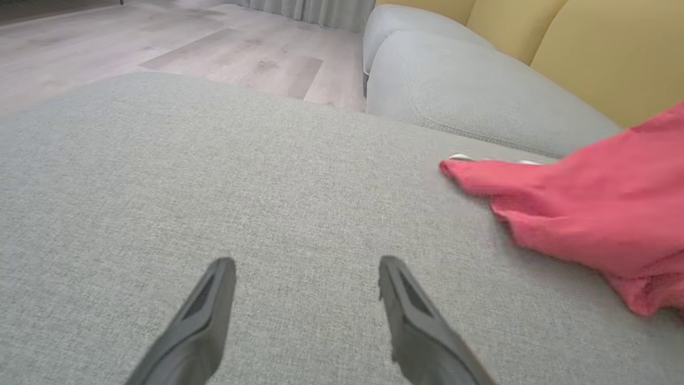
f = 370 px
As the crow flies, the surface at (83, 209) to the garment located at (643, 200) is 37.6 cm.
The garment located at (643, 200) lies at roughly 27.1 cm from the camera.
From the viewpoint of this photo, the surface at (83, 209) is 21.4 cm away.
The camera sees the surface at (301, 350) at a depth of 17.4 cm.
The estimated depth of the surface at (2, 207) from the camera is 20.2 cm.
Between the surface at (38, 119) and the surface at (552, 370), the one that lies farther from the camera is the surface at (38, 119).
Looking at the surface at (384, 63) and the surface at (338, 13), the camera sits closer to the surface at (384, 63).
